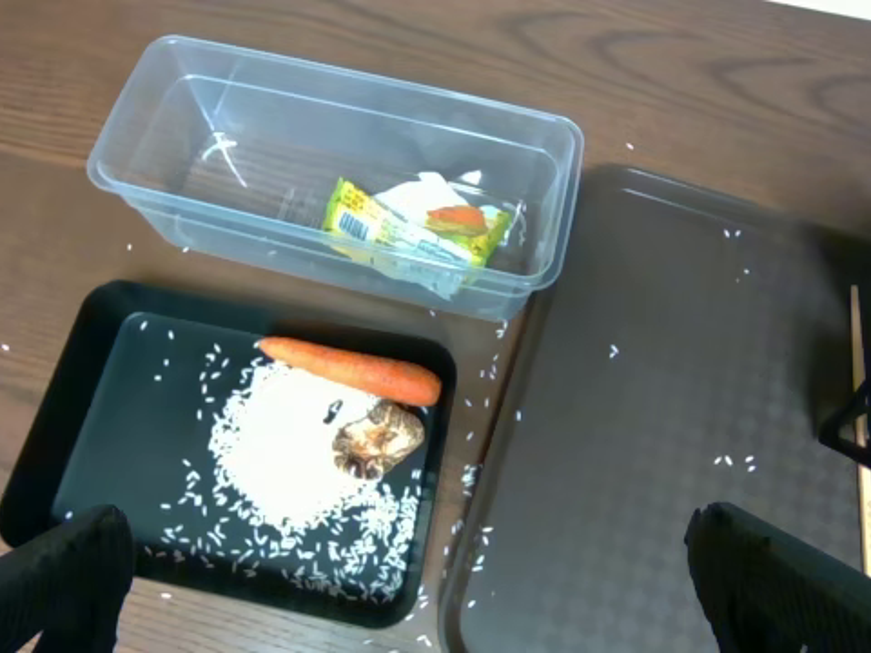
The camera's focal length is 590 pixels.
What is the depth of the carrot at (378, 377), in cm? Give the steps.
Real size ≈ 12.8 cm
Opposite edges: (267, 354), (439, 390)
Size in pixels = √((439 − 267)² + (390 − 354)²) = 176 px
Depth = focal length × real size ÷ size in pixels = 590 × 12.8 ÷ 176 = 42.9 cm
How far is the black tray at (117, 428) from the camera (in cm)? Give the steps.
Real size ≈ 27.6 cm
Opposite edges: (41, 404), (434, 491)
Size in pixels = √((434 − 41)² + (491 − 404)²) = 403 px
Depth = focal length × real size ÷ size in pixels = 590 × 27.6 ÷ 403 = 40.4 cm
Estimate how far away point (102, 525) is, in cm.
8.7
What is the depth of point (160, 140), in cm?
44.8
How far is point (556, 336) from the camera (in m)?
0.450
